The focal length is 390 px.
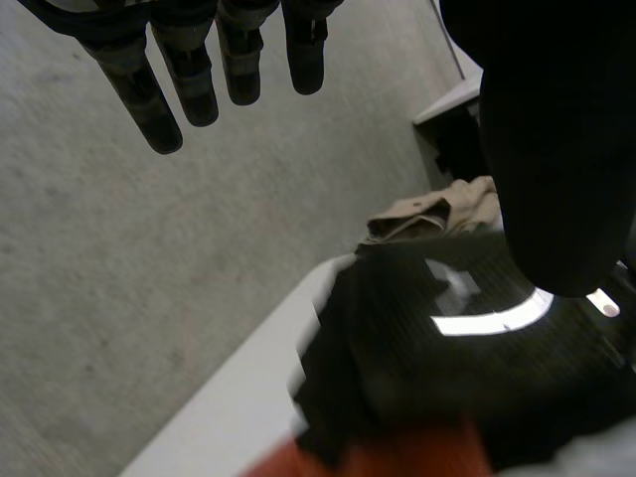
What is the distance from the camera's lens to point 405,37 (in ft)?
6.272

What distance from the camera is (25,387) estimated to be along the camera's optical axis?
1.664 ft

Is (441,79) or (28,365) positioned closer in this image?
(28,365)

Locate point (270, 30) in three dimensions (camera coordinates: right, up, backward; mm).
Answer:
(-136, 597, -1093)

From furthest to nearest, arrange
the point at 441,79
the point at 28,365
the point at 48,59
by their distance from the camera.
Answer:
the point at 441,79 → the point at 48,59 → the point at 28,365

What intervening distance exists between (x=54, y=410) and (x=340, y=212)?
2.661 feet

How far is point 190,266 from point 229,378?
216mm

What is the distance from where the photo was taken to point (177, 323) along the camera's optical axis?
2.252ft

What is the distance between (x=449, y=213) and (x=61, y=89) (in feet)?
2.130

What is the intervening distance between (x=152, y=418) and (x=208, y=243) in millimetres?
323

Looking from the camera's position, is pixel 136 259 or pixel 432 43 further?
pixel 432 43

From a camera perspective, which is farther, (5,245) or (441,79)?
(441,79)

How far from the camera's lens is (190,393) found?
2.209ft

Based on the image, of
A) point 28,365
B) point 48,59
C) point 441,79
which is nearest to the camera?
point 28,365

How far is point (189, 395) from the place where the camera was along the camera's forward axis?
67.1cm

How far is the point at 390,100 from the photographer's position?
5.183 ft

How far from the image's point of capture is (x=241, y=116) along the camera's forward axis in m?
0.929

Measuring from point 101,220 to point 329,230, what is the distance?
0.593 metres

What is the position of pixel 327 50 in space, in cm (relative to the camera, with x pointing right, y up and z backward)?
(2.8, 64.5, -130.5)

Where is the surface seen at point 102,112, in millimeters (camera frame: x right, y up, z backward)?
(-377, 225, -674)

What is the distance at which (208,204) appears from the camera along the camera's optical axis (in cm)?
79.7

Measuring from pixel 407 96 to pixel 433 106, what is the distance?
0.164 metres

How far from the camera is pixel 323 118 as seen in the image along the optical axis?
3.899ft
